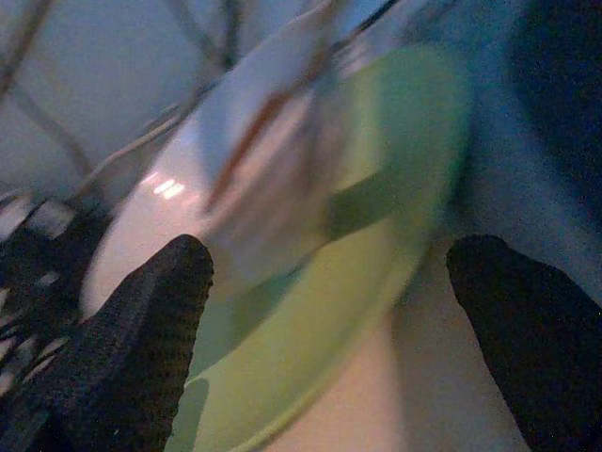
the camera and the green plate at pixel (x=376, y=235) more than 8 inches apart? No.
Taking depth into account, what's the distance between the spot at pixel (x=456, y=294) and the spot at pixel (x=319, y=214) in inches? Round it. 3 inches.
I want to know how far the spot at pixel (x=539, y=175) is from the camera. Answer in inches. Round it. 5 inches.
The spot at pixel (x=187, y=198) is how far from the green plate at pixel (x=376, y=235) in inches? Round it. 5 inches.
